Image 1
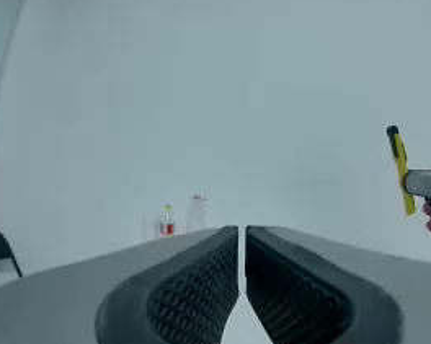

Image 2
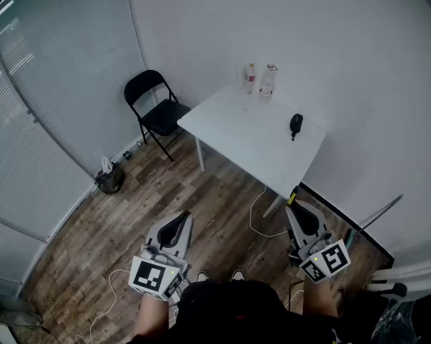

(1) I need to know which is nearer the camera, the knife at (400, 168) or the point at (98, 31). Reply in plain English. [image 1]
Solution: The knife at (400, 168), it seems.
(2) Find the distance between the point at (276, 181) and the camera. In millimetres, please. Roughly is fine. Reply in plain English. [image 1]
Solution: 1072 millimeters, roughly.
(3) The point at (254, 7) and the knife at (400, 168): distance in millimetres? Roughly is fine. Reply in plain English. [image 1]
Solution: They're about 1197 millimeters apart.
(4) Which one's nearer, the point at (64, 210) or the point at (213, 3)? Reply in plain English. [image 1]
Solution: It's the point at (213, 3).
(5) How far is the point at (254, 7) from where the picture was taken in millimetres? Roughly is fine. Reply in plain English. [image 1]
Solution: Roughly 1075 millimeters.
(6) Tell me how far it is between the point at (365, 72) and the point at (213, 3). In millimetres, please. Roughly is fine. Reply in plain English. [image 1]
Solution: It comes to 880 millimeters.
